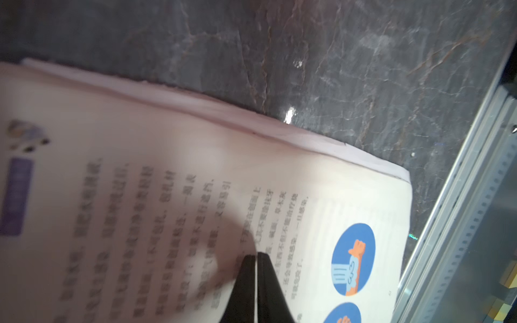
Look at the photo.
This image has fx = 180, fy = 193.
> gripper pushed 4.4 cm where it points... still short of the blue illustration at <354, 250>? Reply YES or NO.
NO
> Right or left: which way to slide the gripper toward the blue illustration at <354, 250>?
right
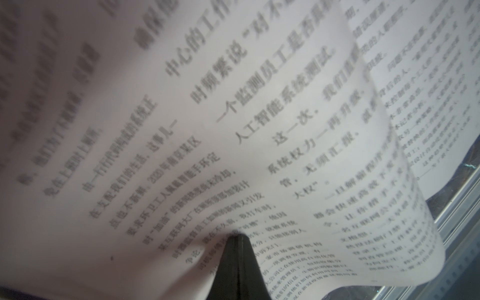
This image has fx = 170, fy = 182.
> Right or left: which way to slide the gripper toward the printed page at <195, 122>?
left
